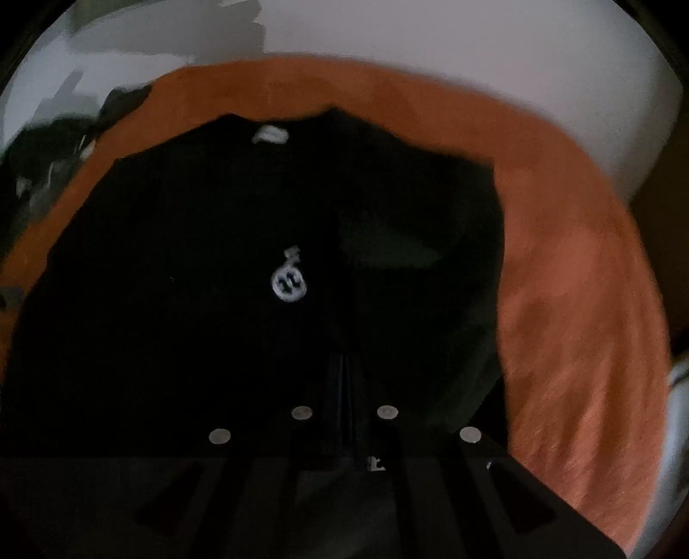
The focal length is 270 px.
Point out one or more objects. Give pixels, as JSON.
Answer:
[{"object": "logo", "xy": [288, 282]}]

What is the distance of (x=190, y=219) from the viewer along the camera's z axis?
0.180 meters

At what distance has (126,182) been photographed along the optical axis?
0.187m

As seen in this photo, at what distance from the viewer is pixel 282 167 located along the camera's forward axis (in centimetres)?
20.1
